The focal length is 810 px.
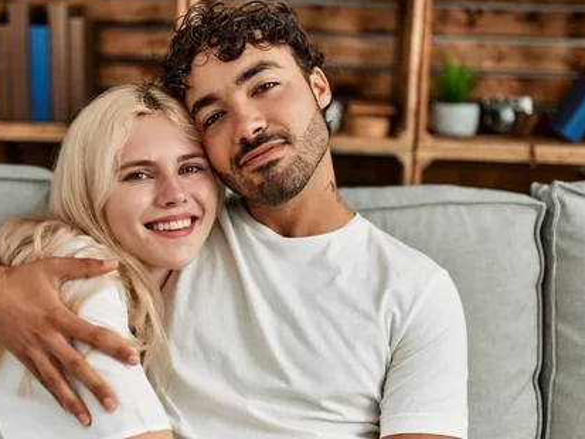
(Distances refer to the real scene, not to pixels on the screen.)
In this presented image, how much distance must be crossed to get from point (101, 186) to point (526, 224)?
76cm

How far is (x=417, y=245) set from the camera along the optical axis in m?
1.45

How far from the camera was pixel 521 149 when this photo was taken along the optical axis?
6.71 ft

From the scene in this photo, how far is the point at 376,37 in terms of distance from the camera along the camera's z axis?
2361 mm

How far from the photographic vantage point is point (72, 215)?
1228 millimetres

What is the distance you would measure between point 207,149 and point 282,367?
36 centimetres

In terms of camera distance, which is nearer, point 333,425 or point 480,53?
point 333,425

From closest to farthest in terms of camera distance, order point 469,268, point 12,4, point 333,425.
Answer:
point 333,425
point 469,268
point 12,4

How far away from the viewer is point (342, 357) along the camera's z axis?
1211 millimetres

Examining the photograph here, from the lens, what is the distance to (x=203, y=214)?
4.12 feet

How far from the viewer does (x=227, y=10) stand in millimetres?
1393

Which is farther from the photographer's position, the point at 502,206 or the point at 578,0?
the point at 578,0

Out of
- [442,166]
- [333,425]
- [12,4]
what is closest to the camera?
[333,425]

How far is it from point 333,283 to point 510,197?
0.46 metres

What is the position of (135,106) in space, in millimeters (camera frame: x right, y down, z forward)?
(-239, -171, 1221)

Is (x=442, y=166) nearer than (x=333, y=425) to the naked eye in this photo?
No

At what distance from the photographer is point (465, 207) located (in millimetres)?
1503

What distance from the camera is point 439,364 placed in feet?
3.85

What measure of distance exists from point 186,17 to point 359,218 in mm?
485

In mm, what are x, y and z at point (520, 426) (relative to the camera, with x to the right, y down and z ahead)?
(381, 348, 1376)

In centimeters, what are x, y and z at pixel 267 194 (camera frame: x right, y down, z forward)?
(-4, -4, 124)

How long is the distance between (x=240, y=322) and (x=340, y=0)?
1367 mm

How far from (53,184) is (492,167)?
5.07ft
